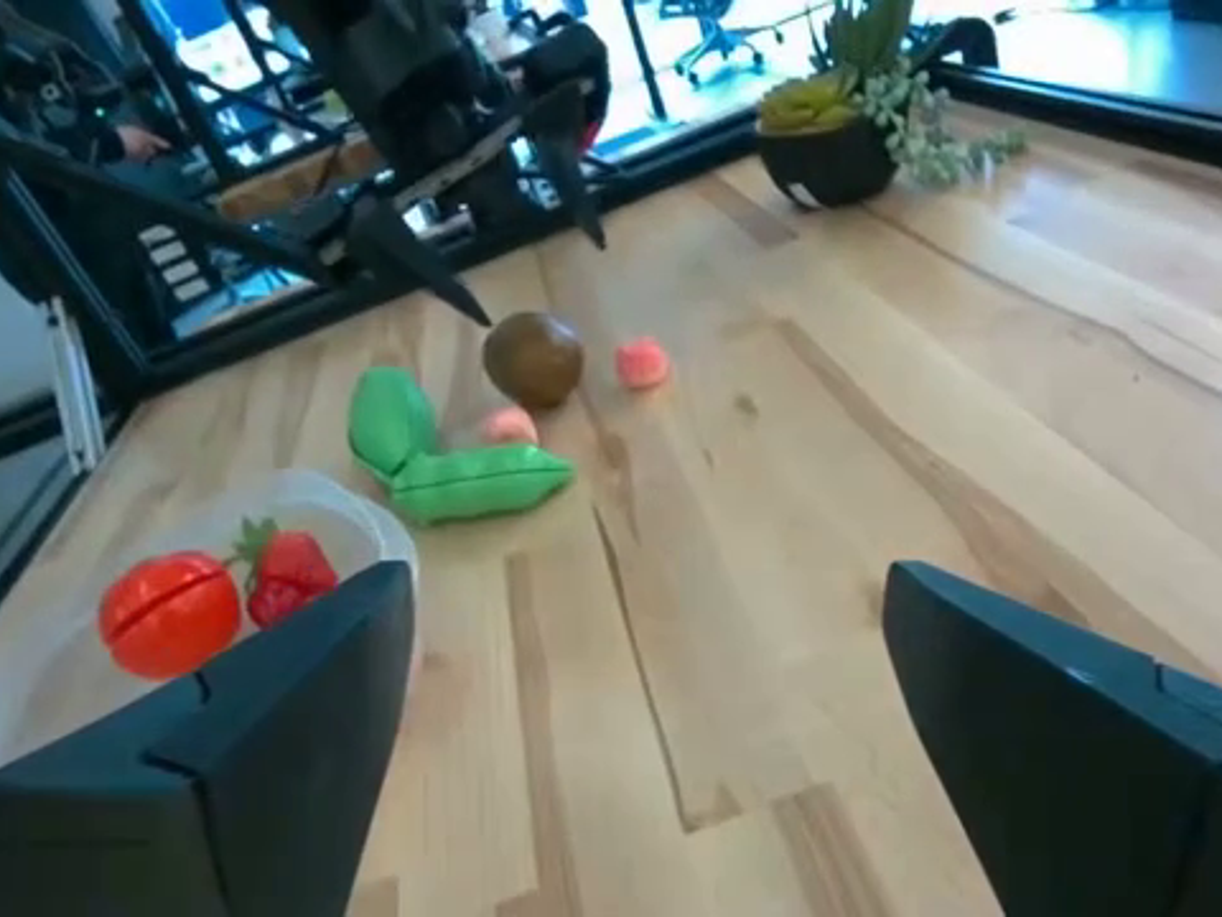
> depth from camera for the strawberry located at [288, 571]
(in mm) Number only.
365
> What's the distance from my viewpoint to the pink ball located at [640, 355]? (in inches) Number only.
16.8
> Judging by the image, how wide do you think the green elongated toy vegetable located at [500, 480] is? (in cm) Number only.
3.0
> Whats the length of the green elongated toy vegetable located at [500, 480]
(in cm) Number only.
8.6
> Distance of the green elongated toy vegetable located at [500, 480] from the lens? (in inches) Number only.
14.8
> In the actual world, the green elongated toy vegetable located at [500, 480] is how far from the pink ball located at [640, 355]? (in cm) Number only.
10.5
